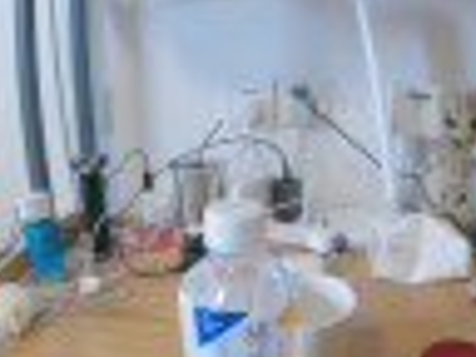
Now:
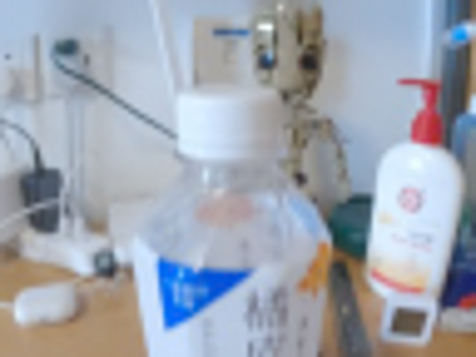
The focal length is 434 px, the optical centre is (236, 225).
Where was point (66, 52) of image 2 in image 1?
[300, 94]
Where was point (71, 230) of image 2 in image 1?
[312, 221]
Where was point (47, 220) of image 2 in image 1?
[291, 213]
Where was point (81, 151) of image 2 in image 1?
[305, 168]
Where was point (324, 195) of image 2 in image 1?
[472, 211]
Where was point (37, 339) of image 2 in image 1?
hidden
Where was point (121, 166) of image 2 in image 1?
[332, 181]
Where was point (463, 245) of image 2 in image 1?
out of view
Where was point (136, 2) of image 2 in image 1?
[350, 65]
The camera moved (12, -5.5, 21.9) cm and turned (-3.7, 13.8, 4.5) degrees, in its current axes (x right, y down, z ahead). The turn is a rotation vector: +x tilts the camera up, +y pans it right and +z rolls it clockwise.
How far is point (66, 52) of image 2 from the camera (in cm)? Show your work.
In image 1: (300, 94)
Lens distortion: too large to triangulate
Estimated depth ≈ 44.4 cm
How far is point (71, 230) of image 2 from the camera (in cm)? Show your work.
In image 1: (312, 221)
Lens distortion: too large to triangulate
Estimated depth ≈ 42.7 cm
